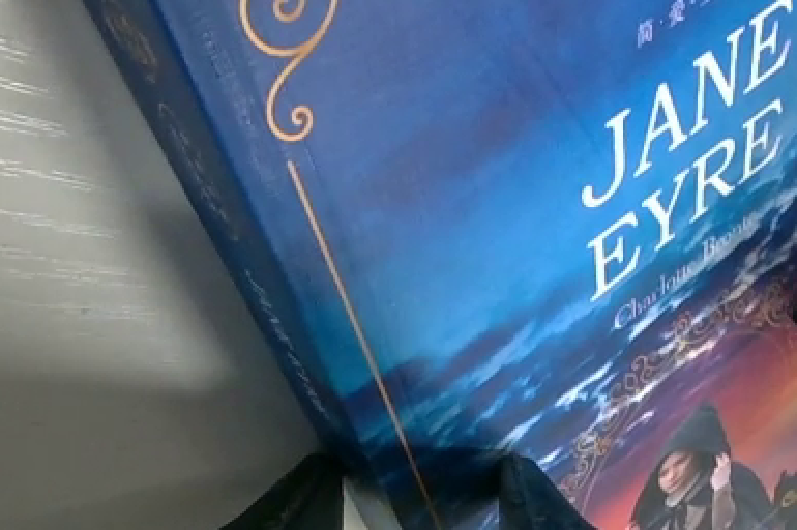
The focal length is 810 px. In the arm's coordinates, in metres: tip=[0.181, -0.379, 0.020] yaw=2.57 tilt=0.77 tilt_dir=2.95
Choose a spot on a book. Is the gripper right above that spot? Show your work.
Book: at (520, 143)
Where the gripper would land: (419, 472)
Offset right in the image ≈ 0.006 m
Offset up in the image ≈ 0.065 m
Image right, in the arm's axes = (cos(yaw), sin(yaw)) = (cos(2.57), sin(2.57)) = (-0.841, 0.541)
Image up, in the arm's axes = (-sin(yaw), cos(yaw)) = (-0.541, -0.841)
Move = offset right · image right + offset up · image up = 0.006 · (-0.841, 0.541) + 0.065 · (-0.541, -0.841) = (-0.040, -0.051) m
Target = tip + move = (0.181, -0.379) + (-0.040, -0.051) = (0.141, -0.430) m
Distance to move = √((-0.040)² + (-0.051)²) = 0.065 m
Lined up (within 0.02 m)? 0.065 ≥ 0.02, so no
